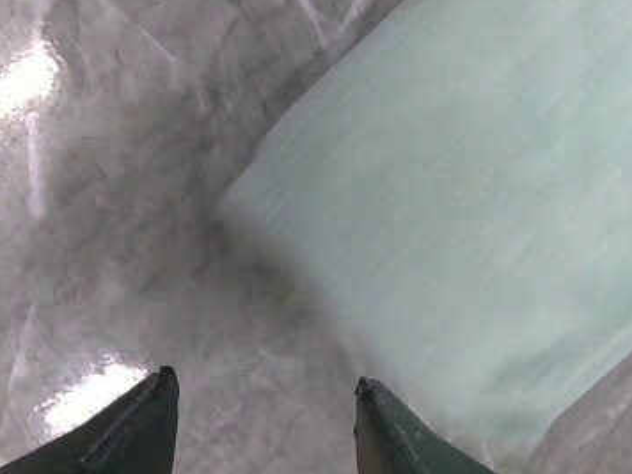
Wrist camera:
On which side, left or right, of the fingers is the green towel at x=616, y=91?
Right, no doubt.

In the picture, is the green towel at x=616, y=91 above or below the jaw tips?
The green towel at x=616, y=91 appears above the jaw tips in the picture.

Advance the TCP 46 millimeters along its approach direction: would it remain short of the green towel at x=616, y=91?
yes

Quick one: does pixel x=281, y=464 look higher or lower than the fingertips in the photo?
Pixel x=281, y=464 is lower in the photo.

